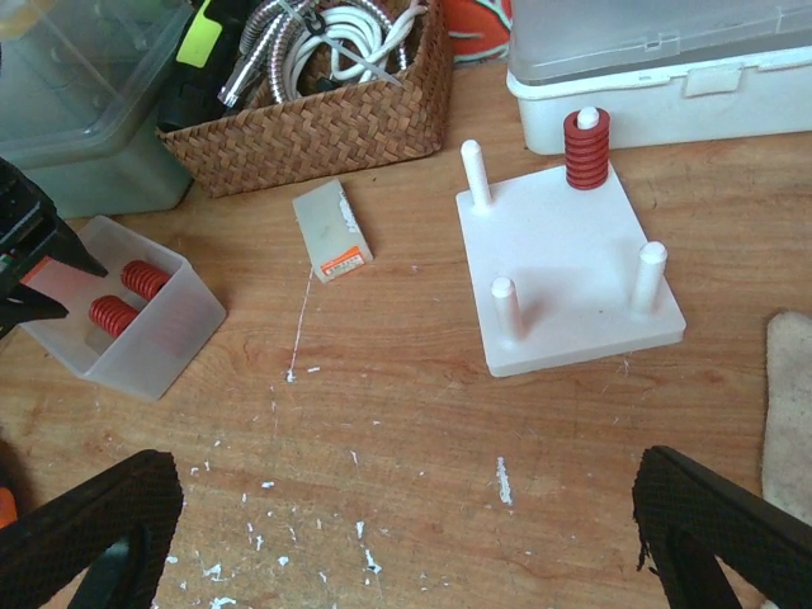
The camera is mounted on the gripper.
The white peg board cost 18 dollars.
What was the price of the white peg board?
The white peg board cost 18 dollars.
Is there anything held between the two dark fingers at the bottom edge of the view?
No, nothing
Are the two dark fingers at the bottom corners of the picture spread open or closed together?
The fingers are spread wide open.
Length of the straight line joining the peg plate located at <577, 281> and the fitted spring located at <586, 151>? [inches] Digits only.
3.6
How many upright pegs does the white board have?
Four pegs
